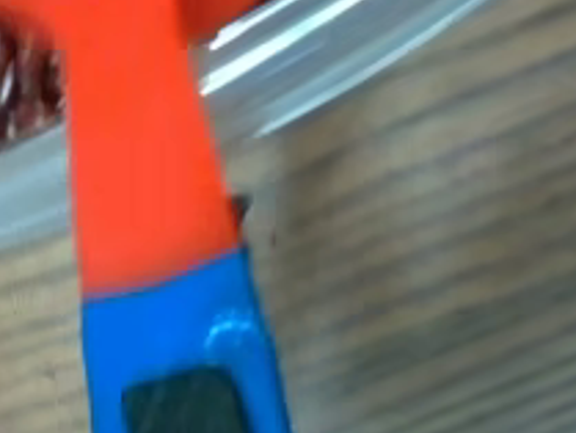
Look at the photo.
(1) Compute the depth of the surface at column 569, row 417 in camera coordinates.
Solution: 18.6 cm
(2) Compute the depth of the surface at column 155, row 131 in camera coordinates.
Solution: 10.5 cm
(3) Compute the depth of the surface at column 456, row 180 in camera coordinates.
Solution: 18.2 cm
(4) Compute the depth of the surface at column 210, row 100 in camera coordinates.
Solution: 11.4 cm
